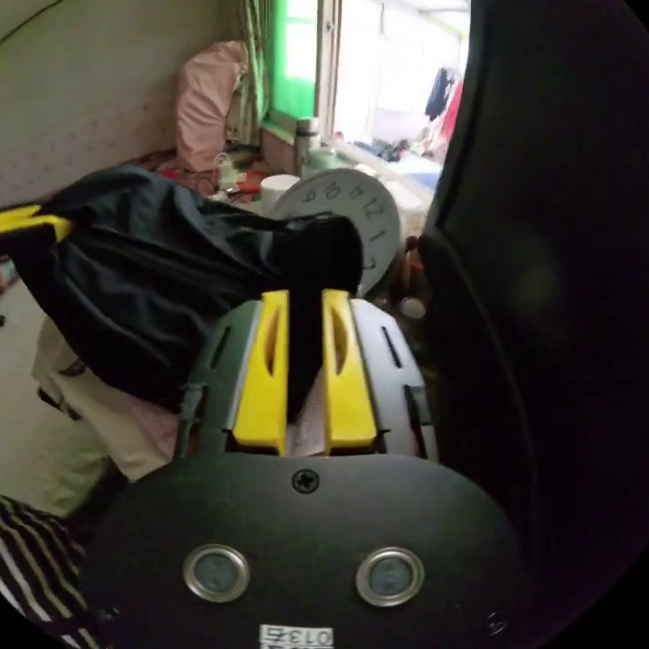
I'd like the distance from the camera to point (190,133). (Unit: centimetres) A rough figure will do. about 139 centimetres
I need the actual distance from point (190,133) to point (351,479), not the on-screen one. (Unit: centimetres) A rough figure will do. about 233 centimetres
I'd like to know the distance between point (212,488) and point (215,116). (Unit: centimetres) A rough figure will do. about 233 centimetres
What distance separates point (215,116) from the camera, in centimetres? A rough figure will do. about 138 centimetres
